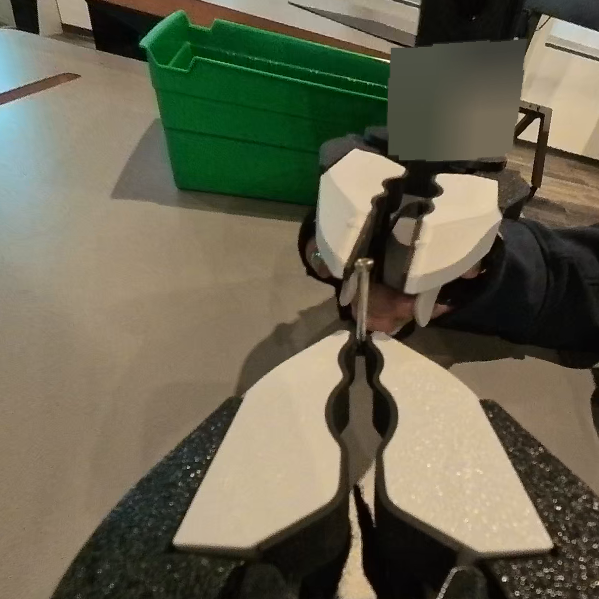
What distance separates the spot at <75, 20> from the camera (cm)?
approximately 383.1 cm

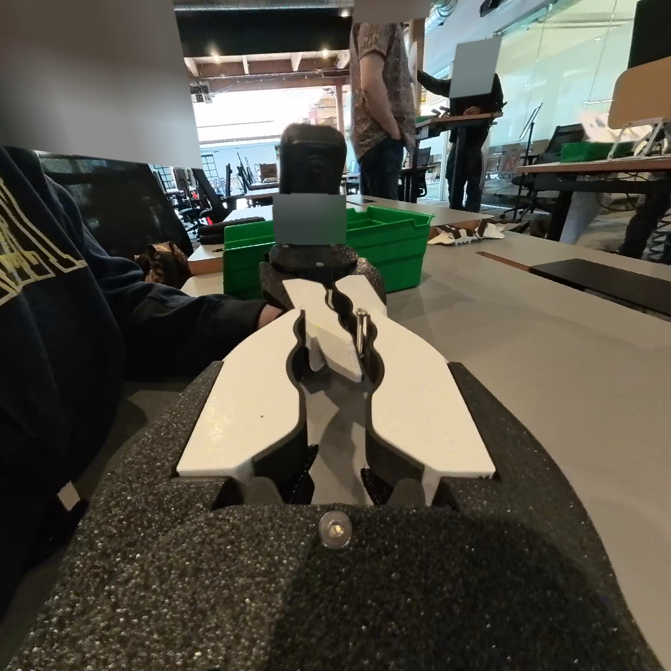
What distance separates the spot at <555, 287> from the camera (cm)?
approximately 39.6 cm

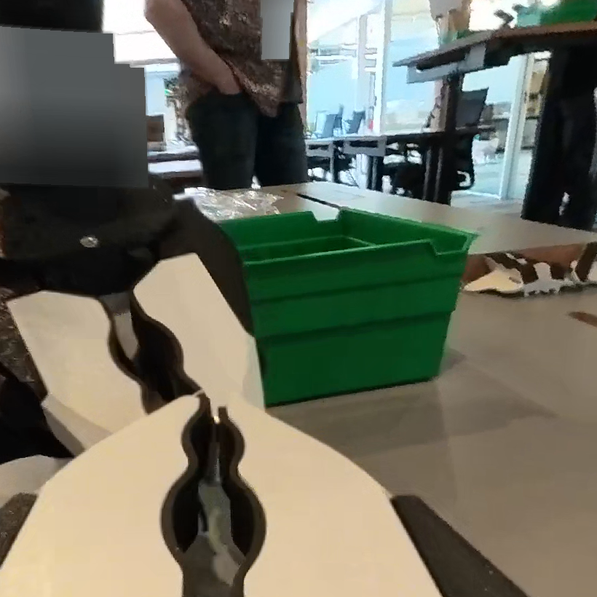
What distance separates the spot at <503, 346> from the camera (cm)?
approximately 53.1 cm

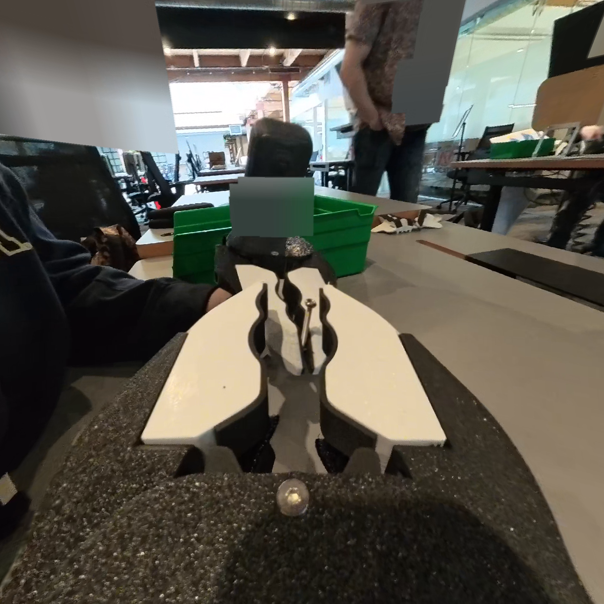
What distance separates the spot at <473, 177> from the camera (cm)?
approximately 196.0 cm

